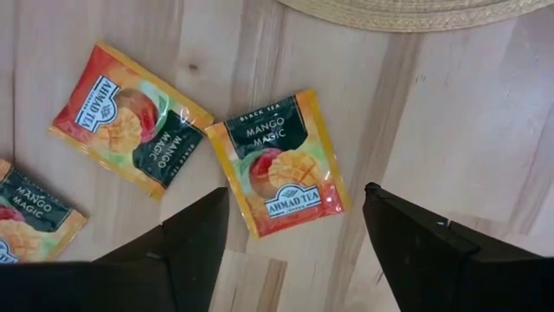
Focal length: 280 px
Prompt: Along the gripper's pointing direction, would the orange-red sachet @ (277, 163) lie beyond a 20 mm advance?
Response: yes

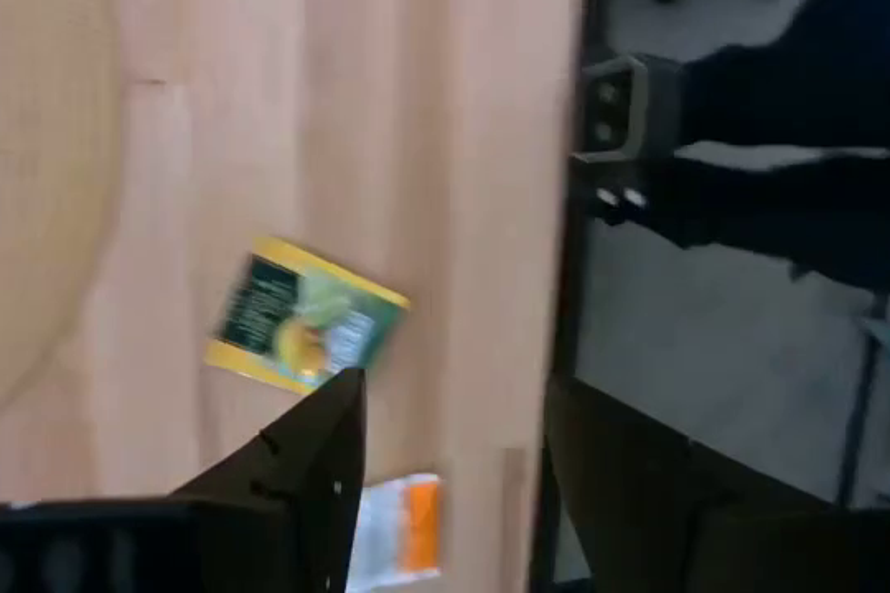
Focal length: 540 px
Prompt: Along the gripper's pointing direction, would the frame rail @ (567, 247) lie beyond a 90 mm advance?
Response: yes

